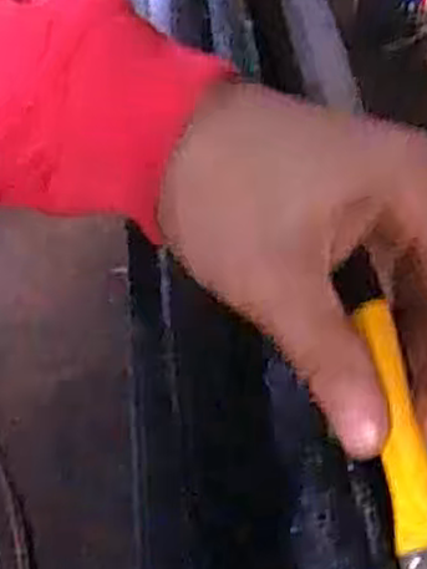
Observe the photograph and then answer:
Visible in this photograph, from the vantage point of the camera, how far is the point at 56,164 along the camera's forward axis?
11.35 inches

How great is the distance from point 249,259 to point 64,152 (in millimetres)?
69

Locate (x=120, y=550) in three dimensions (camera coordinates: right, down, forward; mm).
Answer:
(-74, 214, 740)

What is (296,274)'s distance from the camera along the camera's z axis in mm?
258

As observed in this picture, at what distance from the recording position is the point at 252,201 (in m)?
0.257

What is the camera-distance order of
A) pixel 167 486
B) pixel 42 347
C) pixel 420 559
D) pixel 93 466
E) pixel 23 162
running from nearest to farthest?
1. pixel 420 559
2. pixel 23 162
3. pixel 167 486
4. pixel 93 466
5. pixel 42 347

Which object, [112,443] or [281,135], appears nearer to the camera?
[281,135]

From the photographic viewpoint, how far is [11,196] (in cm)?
30.8

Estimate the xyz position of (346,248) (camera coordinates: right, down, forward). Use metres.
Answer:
(0.038, -0.010, 0.256)

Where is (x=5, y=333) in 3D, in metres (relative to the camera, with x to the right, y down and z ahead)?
(-0.216, 0.051, 0.968)

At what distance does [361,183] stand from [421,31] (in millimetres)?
1252

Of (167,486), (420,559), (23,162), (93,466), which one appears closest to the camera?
(420,559)

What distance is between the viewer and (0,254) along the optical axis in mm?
1035

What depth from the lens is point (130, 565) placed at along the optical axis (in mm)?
716

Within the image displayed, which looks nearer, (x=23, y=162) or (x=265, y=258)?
(x=265, y=258)

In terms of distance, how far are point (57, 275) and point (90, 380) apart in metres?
0.163

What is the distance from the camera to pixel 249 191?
25.7cm

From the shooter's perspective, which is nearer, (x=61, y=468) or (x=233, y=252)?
(x=233, y=252)

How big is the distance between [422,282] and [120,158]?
0.101m

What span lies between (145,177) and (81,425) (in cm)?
60.1

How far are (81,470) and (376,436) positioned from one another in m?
0.614

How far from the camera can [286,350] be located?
257mm

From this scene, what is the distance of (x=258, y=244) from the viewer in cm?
26.0
